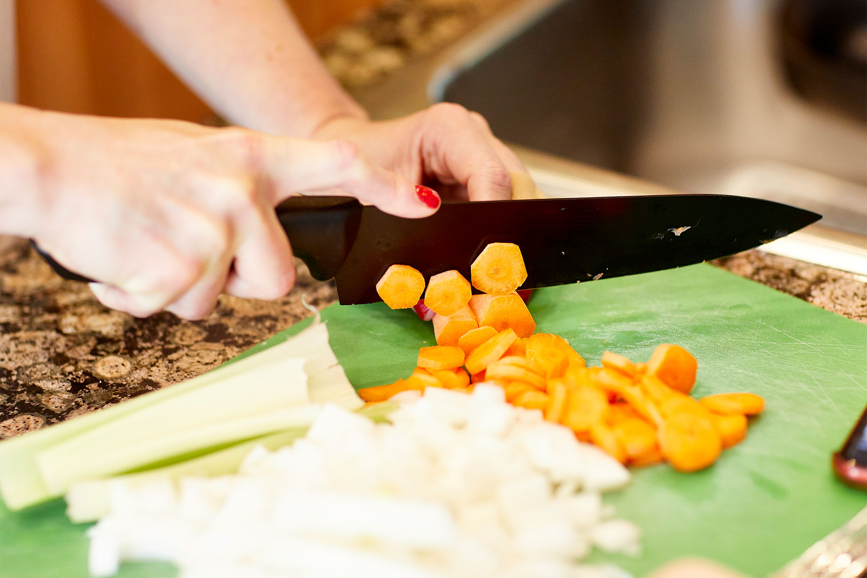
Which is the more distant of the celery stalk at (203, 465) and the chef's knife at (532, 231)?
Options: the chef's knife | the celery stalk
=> the chef's knife
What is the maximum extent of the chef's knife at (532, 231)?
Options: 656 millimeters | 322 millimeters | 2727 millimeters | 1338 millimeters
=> 322 millimeters
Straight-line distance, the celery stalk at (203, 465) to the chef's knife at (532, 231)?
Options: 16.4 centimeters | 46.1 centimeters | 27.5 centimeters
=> 16.4 centimeters
